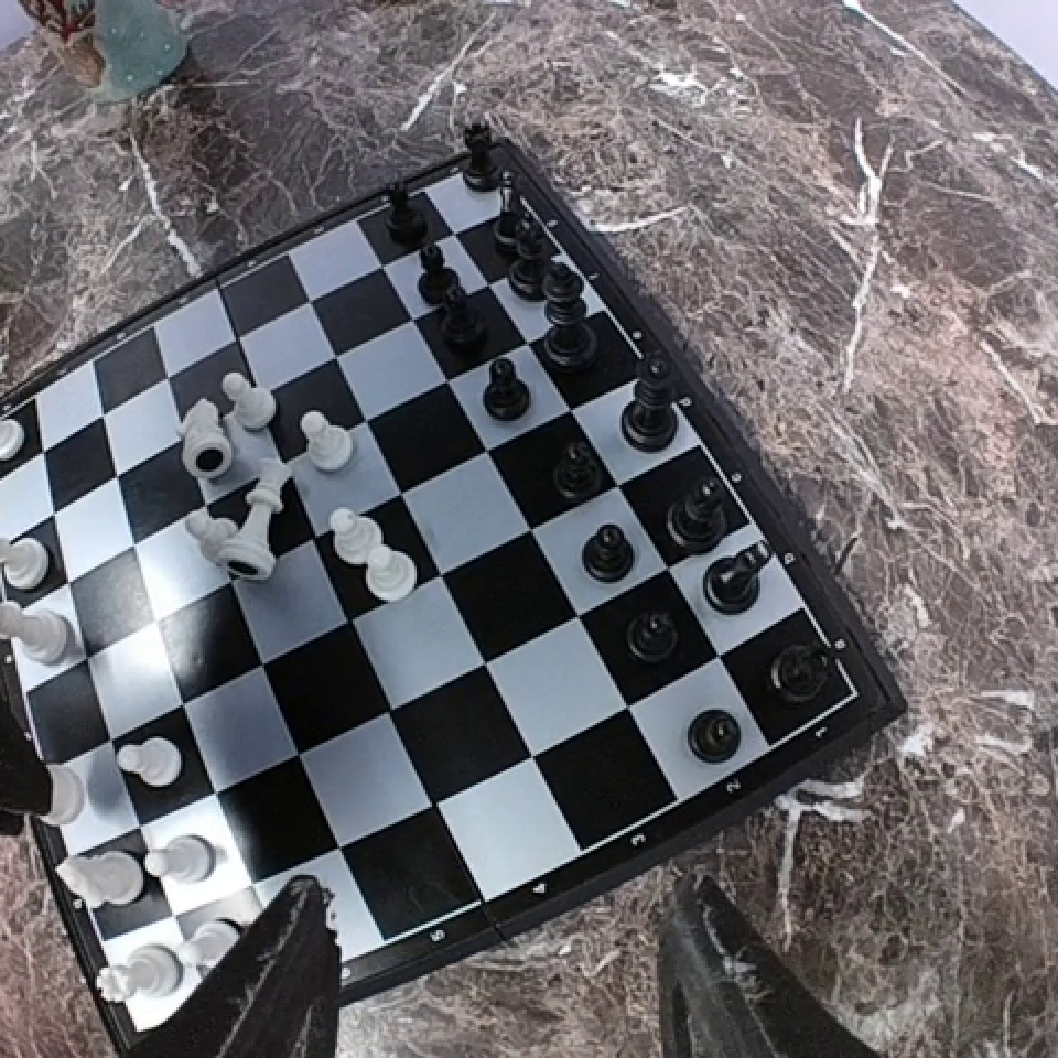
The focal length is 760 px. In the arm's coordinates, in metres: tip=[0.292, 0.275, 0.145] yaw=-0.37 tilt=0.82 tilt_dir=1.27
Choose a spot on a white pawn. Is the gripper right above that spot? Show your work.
White pawn: pixel (327, 441)
Going straight down, the gripper lands at: (534, 860)
Error right in the picture ≈ -0.066 m
Error up in the picture ≈ 0.132 m
Picture right, in the arm's axes = (cos(yaw), sin(yaw)) = (cos(-0.37), sin(-0.37)) = (0.932, -0.362)
Picture up, in the arm's axes = (-sin(yaw), cos(yaw)) = (0.362, 0.932)
Move = error right × picture right + error up × picture up = -0.066 × (0.932, -0.362) + 0.132 × (0.362, 0.932) = (-0.014, 0.147) m
Goal = tip + move = (0.292, 0.275) + (-0.014, 0.147) = (0.278, 0.422) m
Length of the move = √((-0.014)² + 0.147²) = 0.148 m
Lined up (within 0.02 m)? 0.148 ≥ 0.02, so no
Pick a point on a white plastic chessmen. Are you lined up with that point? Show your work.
White plastic chessmen: pixel (254, 406)
Going straight down, the gripper lands at: (534, 860)
Error right in the picture ≈ -0.096 m
Error up in the picture ≈ 0.150 m
Picture right, in the arm's axes = (cos(yaw), sin(yaw)) = (cos(-0.37), sin(-0.37)) = (0.932, -0.362)
Picture up, in the arm's axes = (-sin(yaw), cos(yaw)) = (0.362, 0.932)
Move = error right × picture right + error up × picture up = -0.096 × (0.932, -0.362) + 0.150 × (0.362, 0.932) = (-0.035, 0.175) m
Goal = tip + move = (0.292, 0.275) + (-0.035, 0.175) = (0.257, 0.450) m
Length of the move = √((-0.035)² + 0.175²) = 0.178 m
Lined up (within 0.02 m)? 0.178 ≥ 0.02, so no
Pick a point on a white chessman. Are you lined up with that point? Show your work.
White chessman: pixel (3, 435)
Going straight down, the gripper lands at: (534, 860)
Error right in the picture ≈ -0.217 m
Error up in the picture ≈ 0.150 m
Picture right, in the arm's axes = (cos(yaw), sin(yaw)) = (cos(-0.37), sin(-0.37)) = (0.932, -0.362)
Picture up, in the arm's axes = (-sin(yaw), cos(yaw)) = (0.362, 0.932)
Move = error right × picture right + error up × picture up = -0.217 × (0.932, -0.362) + 0.150 × (0.362, 0.932) = (-0.148, 0.218) m
Goal = tip + move = (0.292, 0.275) + (-0.148, 0.218) = (0.144, 0.493) m
Length of the move = √((-0.148)² + 0.218²) = 0.263 m
Lined up (within 0.02 m)? 0.263 ≥ 0.02, so no
